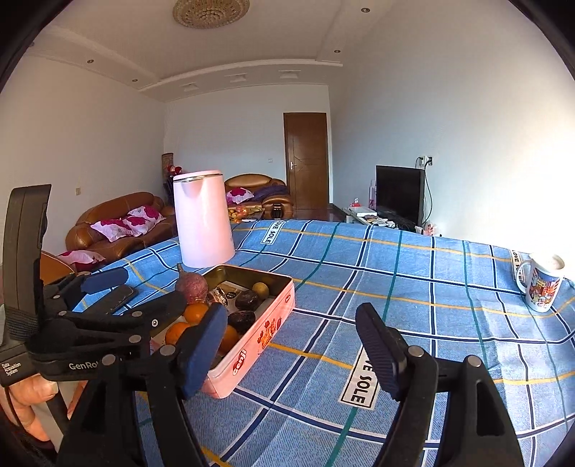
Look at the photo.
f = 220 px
**Tell me the distance from the viewpoint to the spot at pixel [363, 208].**
Roughly 7.7 ft from the viewpoint.

**I need to know which is nearer the camera, the spot at pixel [224, 137] or the spot at pixel [127, 329].**
The spot at pixel [127, 329] sits closer.

**ok so the spot at pixel [307, 403] and the spot at pixel [245, 96], which one is further away from the camera in this shot**
Looks like the spot at pixel [245, 96].

**the depth at the spot at pixel [386, 121]?**
Maybe 6.4 ft.

**depth from camera for the spot at pixel [298, 97]**
I'd say 12.3 ft.

